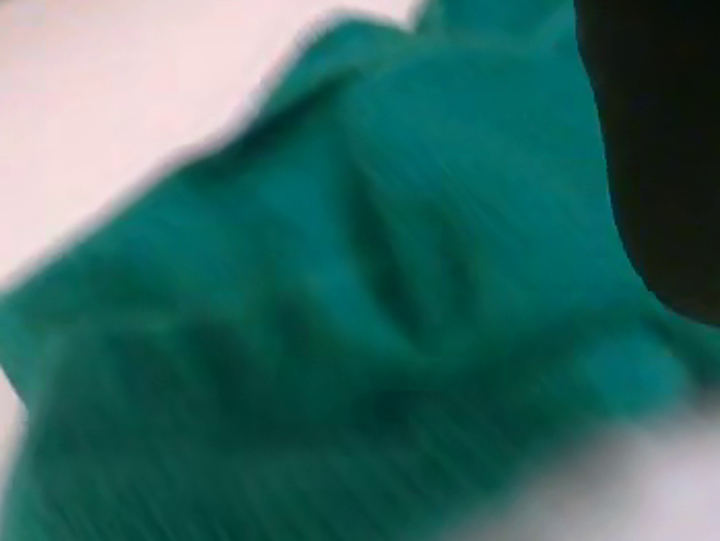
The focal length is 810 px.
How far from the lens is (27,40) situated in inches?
21.73

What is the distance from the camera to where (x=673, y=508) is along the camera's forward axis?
0.208m

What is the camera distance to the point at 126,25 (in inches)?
20.26

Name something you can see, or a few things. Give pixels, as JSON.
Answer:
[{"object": "towel", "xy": [409, 380]}]

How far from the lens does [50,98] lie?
466mm

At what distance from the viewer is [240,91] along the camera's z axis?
1.331 ft

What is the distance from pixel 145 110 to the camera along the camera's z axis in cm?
41.9
